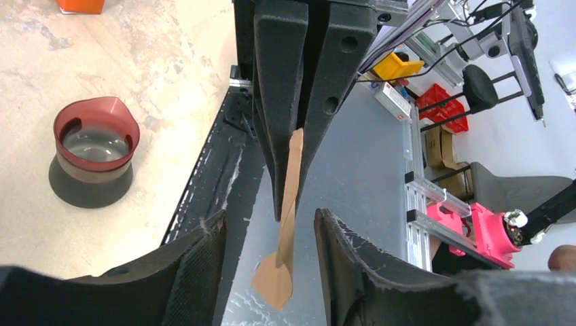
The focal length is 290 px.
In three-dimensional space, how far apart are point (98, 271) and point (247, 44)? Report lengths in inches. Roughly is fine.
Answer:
14 inches
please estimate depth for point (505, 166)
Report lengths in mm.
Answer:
2318 millimeters
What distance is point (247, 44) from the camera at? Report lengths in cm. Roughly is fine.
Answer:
14 centimeters
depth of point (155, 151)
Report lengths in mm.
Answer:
442 millimeters
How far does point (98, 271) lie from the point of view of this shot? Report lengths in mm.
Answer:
346 millimeters
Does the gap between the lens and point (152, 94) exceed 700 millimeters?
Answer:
Nope
